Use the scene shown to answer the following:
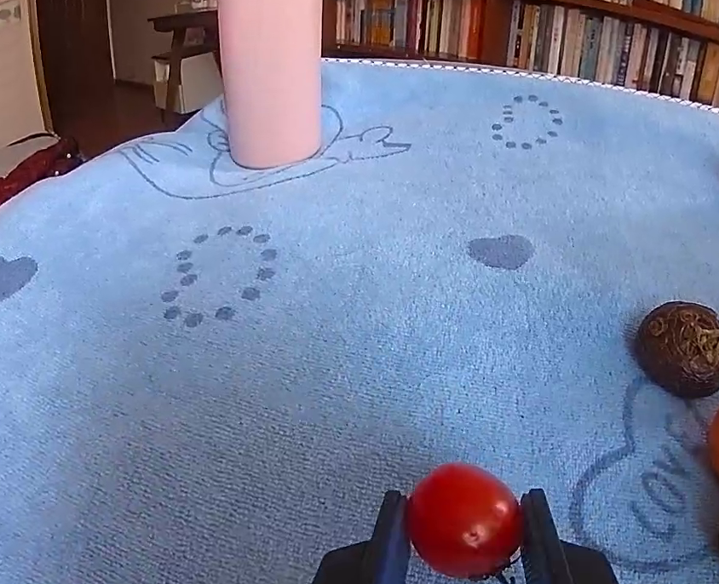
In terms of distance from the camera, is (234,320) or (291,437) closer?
(291,437)

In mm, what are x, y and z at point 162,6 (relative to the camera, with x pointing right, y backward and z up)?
(-1579, -3366, 2182)

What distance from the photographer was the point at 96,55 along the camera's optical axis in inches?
169.35

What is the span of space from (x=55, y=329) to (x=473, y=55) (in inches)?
60.51

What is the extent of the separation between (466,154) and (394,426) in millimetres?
219

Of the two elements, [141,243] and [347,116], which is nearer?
[141,243]

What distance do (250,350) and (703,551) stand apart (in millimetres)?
167

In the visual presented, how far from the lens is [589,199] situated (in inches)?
10.93

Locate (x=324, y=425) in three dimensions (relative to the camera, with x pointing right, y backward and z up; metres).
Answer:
(-0.012, -0.163, -0.042)

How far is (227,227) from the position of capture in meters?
0.248

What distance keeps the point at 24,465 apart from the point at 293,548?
0.097 metres

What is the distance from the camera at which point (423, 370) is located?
180 mm

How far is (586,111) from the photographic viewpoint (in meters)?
0.354

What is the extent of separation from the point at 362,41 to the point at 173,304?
182.3 cm

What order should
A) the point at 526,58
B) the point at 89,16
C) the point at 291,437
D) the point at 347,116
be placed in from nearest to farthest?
the point at 291,437 < the point at 347,116 < the point at 526,58 < the point at 89,16

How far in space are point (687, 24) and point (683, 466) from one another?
3.975ft

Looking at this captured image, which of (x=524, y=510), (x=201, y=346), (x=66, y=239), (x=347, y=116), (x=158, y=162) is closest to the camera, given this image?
(x=524, y=510)

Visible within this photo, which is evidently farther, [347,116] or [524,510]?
[347,116]

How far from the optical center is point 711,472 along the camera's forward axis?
138 millimetres

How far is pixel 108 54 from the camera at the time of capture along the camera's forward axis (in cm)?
443.0

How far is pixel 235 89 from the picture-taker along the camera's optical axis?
30.8 centimetres

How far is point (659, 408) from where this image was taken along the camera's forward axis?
0.161 metres

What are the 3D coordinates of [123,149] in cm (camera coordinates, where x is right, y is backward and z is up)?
(-15.3, -30.6, 9.4)
